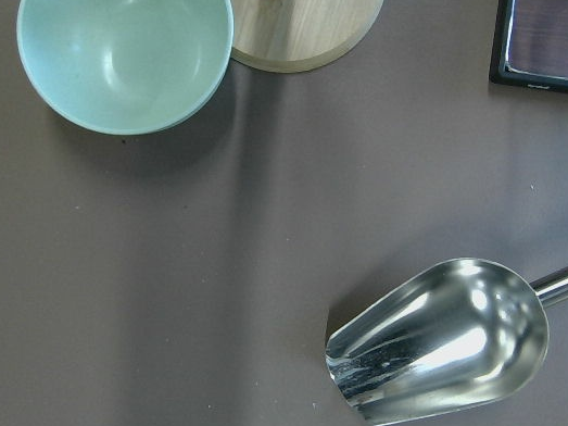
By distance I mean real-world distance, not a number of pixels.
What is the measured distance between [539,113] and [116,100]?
308mm

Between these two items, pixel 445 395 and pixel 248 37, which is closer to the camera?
pixel 445 395

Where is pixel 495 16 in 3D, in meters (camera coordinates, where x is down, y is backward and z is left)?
(-0.147, -0.369, -0.158)

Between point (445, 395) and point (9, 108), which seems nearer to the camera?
point (445, 395)

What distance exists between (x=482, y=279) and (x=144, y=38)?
0.954 feet

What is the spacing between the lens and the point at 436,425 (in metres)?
0.360

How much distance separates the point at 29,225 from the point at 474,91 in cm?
34.0

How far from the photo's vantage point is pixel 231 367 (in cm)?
36.5

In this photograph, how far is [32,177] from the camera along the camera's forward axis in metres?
0.373

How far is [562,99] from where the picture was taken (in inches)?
14.38

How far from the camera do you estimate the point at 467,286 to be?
333 millimetres

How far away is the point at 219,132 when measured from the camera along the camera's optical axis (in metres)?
0.371

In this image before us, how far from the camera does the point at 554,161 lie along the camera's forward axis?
364 millimetres

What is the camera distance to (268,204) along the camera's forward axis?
36.8cm

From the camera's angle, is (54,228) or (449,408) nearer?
(449,408)

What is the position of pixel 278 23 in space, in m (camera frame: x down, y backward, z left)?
(-0.137, -0.364, 0.004)

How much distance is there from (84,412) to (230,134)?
227mm

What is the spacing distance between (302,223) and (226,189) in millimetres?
61

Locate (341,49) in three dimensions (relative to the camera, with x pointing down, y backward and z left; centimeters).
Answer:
(-11.9, -36.5, -4.2)

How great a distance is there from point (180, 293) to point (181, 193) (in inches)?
2.86

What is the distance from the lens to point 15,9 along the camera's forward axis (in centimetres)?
37.8
